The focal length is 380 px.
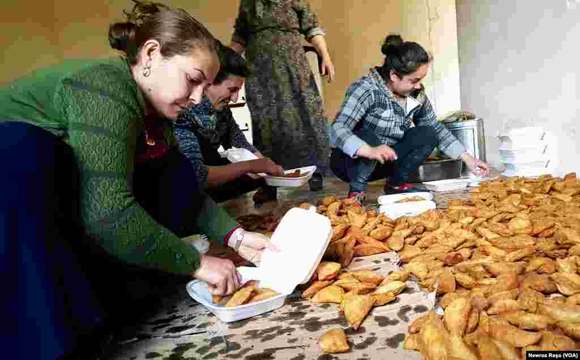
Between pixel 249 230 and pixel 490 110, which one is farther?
pixel 490 110

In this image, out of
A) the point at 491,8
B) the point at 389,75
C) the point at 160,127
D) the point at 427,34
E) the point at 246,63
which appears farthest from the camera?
the point at 427,34

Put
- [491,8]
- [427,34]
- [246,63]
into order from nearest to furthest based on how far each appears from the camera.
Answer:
[246,63] → [491,8] → [427,34]

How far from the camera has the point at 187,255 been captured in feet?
2.66

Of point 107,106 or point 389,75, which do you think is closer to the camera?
point 107,106

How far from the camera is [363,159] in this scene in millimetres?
2072

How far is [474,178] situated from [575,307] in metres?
1.64

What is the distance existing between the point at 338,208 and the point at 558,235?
2.91 feet

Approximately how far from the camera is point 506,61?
2.43m

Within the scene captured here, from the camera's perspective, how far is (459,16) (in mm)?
3043

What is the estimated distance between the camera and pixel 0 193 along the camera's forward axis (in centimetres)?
59

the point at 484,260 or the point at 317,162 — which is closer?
the point at 484,260

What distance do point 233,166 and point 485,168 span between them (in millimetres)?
1327

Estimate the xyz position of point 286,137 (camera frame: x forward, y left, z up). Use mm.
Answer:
(2836, 27, 315)

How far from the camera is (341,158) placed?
225 cm

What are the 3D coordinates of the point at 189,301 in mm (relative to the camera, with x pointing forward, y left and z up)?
(1056, 279, -339)

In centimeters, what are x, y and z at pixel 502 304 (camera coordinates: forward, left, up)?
(73, -41, -24)

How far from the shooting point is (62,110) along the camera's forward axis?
72 centimetres

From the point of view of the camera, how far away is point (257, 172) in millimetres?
1912

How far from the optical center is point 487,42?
2629mm

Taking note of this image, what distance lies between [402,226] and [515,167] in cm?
118

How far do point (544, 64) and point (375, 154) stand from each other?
1.06m

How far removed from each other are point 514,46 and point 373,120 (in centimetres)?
103
